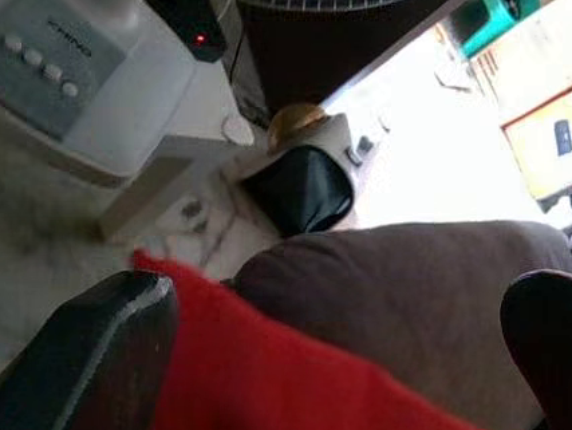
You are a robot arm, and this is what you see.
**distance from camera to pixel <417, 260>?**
About 41.5 centimeters.

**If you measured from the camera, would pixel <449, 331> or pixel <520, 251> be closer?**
Pixel <449, 331>.

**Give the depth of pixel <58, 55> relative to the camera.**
About 50.2 centimeters.

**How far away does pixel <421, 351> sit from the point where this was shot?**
About 36.7 centimeters.

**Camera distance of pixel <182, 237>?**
About 102.5 centimeters.

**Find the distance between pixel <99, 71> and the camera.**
About 52.7 centimeters.

